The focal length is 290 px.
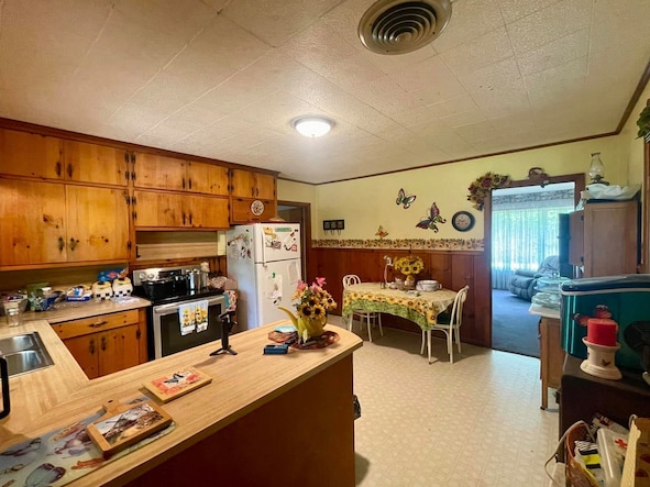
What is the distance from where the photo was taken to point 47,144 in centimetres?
248

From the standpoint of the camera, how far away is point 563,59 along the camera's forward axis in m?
1.58

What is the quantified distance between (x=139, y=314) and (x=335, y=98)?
101 inches

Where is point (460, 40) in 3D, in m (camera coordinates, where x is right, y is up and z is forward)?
(0.66, 0.99, 1.41)

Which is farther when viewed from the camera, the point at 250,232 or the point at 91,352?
the point at 250,232

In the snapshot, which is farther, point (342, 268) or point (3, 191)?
point (342, 268)

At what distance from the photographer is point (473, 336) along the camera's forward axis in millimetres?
3768

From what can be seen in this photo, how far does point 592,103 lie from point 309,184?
12.6ft

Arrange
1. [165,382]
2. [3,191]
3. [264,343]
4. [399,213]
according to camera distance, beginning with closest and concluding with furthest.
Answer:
1. [165,382]
2. [264,343]
3. [3,191]
4. [399,213]

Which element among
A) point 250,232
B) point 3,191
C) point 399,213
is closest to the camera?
point 3,191

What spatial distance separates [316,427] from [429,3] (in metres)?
1.90

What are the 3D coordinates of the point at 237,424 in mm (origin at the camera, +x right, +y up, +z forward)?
(-311, -640, 1041)

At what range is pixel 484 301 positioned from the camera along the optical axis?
3.66m

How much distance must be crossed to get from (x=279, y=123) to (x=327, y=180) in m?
2.67

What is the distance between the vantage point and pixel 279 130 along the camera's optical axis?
2.58 metres

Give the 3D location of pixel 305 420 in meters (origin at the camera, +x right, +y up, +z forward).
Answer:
(-0.09, -0.78, 1.30)

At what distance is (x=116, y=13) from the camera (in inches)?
47.7

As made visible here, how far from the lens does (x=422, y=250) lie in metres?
4.16

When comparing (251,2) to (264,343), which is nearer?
(251,2)

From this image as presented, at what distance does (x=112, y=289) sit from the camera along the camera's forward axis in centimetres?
292

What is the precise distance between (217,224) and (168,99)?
6.09 ft

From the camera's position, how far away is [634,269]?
2.00 metres

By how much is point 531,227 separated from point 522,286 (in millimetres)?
1646
